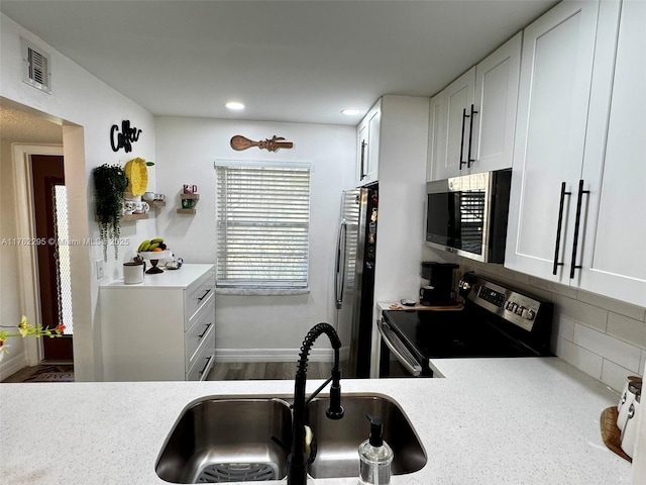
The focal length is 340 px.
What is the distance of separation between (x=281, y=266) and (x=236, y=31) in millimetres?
2232

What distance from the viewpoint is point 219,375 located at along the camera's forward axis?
125 inches

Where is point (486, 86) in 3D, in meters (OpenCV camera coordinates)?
(0.83, -0.80, 1.74)

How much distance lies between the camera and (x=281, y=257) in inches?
135

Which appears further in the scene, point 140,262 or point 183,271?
point 183,271

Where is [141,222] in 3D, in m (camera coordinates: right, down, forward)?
(-1.58, -0.17, 2.97)

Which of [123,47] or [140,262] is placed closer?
[123,47]

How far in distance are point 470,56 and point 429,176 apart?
81cm

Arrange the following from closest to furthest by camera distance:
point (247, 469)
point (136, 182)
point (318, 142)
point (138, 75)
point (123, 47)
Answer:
point (247, 469) < point (123, 47) < point (138, 75) < point (136, 182) < point (318, 142)

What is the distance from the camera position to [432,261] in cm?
255

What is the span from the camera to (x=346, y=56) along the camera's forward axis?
1.79m

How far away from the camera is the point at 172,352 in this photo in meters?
2.36

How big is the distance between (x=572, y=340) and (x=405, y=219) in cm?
126

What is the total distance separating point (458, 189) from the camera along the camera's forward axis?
6.15ft

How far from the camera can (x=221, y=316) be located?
11.3 ft

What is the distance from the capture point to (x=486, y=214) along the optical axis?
1.59m

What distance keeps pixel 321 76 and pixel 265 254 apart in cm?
185

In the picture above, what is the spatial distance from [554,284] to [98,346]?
108 inches

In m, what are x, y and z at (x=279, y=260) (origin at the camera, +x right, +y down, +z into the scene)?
(-0.45, 0.18, 3.44)

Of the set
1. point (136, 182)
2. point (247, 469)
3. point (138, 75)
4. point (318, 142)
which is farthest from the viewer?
point (318, 142)

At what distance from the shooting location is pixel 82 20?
1517mm

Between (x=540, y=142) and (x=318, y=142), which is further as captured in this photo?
(x=318, y=142)

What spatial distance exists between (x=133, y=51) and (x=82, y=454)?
1.86m
